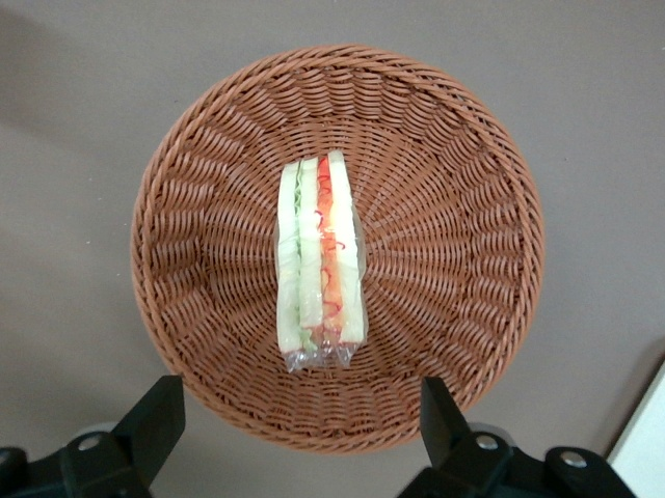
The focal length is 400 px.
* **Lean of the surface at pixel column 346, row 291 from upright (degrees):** 51
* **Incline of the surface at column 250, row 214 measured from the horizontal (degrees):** 6
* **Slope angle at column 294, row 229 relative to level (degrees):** 43
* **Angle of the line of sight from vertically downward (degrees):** 6
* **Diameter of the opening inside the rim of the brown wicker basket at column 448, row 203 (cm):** 27.3
